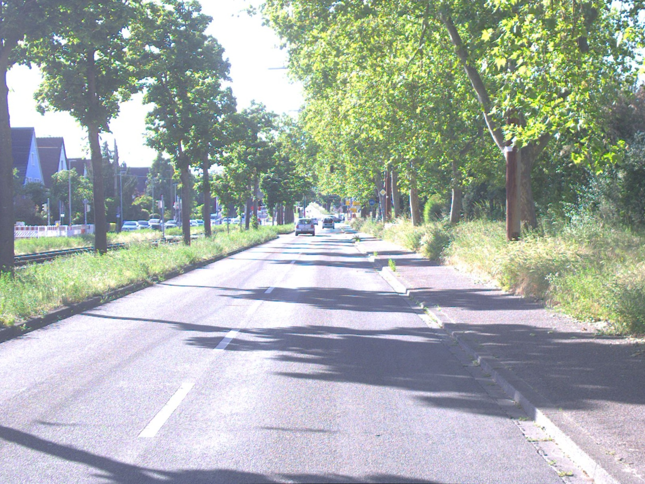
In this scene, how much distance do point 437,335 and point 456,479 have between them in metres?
9.15

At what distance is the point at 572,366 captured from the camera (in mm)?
12788

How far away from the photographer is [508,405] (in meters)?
11.0

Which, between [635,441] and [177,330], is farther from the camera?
[177,330]

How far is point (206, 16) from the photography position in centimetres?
5249

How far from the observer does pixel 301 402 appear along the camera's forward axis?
11066 millimetres

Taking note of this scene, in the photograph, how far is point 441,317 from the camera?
19.8 m

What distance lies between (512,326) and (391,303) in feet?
19.5

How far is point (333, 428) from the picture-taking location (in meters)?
9.88

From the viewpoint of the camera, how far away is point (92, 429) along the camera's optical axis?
32.4 ft

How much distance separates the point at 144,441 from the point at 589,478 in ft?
9.96

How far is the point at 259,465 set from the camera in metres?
8.35

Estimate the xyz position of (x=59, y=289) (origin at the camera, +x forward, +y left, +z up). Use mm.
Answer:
(21580, 4089, -734)

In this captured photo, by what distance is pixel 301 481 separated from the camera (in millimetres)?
7901

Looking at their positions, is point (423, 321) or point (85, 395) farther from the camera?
point (423, 321)

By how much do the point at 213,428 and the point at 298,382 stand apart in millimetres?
2518

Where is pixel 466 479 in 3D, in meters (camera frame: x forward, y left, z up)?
(8.00, -0.83, -1.37)

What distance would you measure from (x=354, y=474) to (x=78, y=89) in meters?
25.2

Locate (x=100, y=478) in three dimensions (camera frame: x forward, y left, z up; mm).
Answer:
(7942, 1275, -1348)

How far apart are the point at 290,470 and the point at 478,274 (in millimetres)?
22574

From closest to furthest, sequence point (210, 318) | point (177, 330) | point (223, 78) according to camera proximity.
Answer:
1. point (177, 330)
2. point (210, 318)
3. point (223, 78)

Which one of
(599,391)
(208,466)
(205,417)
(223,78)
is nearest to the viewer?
(208,466)

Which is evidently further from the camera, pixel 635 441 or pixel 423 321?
pixel 423 321
